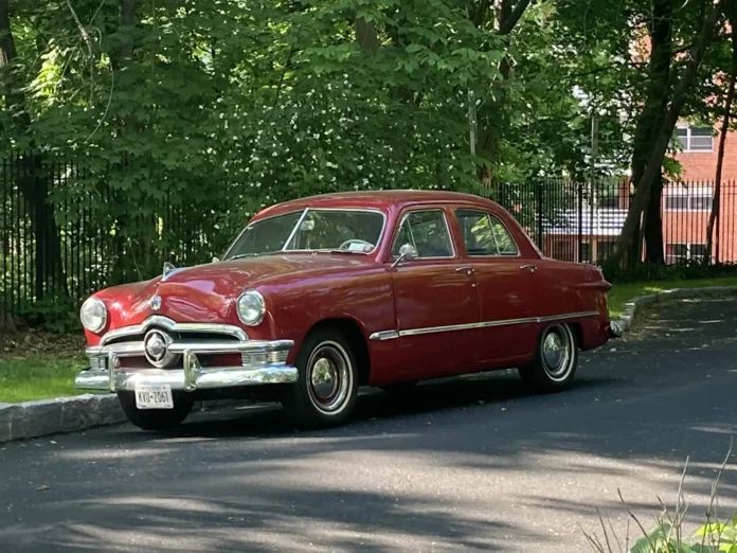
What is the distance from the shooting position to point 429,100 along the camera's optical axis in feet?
53.5

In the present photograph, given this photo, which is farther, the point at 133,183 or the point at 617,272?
the point at 617,272

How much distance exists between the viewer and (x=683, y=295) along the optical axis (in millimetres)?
25391

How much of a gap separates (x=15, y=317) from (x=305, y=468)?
384 inches

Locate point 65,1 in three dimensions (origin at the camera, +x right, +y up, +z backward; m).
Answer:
(-4.05, 3.67, -17.00)

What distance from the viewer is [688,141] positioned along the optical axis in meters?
57.8

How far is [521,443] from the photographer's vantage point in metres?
8.52

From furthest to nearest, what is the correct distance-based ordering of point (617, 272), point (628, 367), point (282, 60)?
1. point (617, 272)
2. point (282, 60)
3. point (628, 367)

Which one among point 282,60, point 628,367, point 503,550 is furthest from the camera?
point 282,60

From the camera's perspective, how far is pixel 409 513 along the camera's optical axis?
6.49 meters

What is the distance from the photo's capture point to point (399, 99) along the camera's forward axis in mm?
16656

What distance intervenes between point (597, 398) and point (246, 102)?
698 centimetres

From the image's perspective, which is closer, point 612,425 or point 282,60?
point 612,425

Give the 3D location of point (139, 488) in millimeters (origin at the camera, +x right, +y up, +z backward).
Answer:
(-1295, -1199, -7188)

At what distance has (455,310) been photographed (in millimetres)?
10484

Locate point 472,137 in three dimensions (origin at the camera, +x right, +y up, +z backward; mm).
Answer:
(1342, 1792, -16375)

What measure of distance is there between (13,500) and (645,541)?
4463 millimetres

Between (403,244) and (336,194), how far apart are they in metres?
1.05

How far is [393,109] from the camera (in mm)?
16125

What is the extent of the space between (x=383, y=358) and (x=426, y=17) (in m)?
7.42

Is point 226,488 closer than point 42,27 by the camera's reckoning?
Yes

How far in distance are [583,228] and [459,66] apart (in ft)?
50.4

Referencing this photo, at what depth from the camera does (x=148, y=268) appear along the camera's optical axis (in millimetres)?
16859
